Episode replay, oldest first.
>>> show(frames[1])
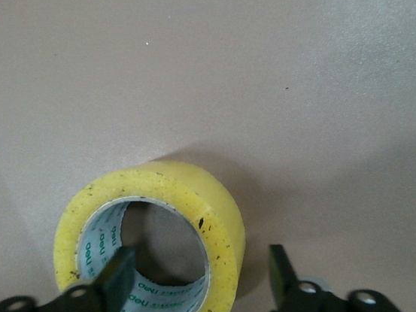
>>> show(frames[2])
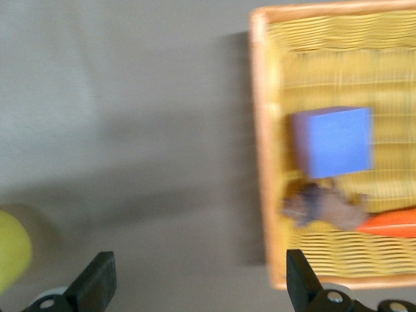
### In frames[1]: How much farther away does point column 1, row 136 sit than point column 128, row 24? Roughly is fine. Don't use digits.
three centimetres

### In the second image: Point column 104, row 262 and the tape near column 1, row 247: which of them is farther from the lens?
the tape near column 1, row 247

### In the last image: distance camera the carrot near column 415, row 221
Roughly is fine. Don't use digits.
thirty-two centimetres

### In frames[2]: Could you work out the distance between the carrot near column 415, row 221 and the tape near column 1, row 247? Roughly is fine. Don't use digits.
forty-eight centimetres

